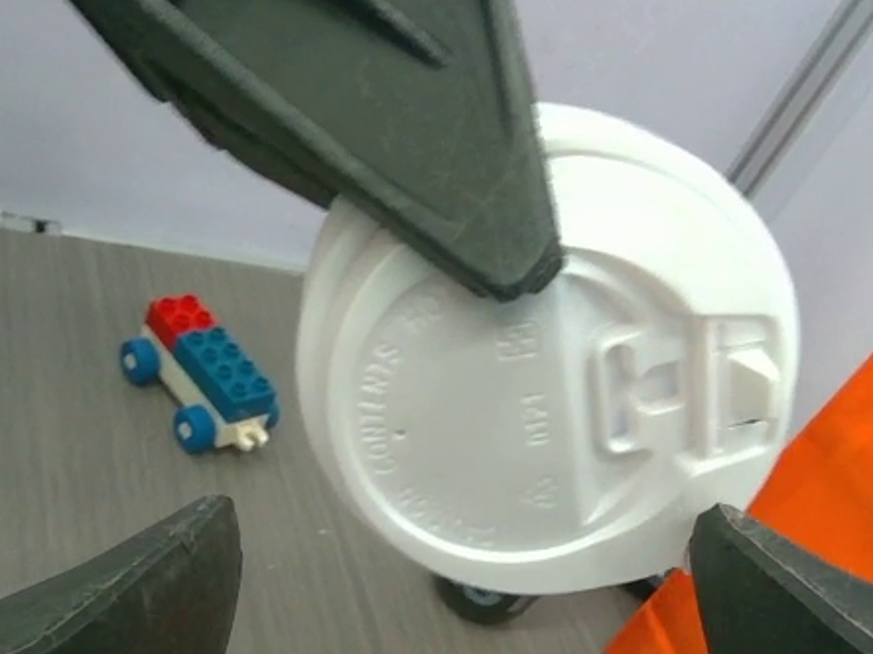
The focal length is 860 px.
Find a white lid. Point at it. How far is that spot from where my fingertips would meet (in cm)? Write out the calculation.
Where the fingertips would meet: pixel (463, 524), depth ≈ 14.9 cm
White lid: pixel (535, 428), depth ≈ 13.9 cm
Ahead = object depth - fingertip depth = 13.9 - 14.9 = -1.0 cm
Right of the fingertips ≈ 1.2 cm
Down from the fingertips ≈ -1.7 cm
Straight-line distance = √(ahead² + right² + down²) = √((-1.0)² + 1.2² + (-1.7)²) = 2.3 cm
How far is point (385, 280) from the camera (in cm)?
12.9
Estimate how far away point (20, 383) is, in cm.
50.1
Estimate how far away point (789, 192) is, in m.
0.864
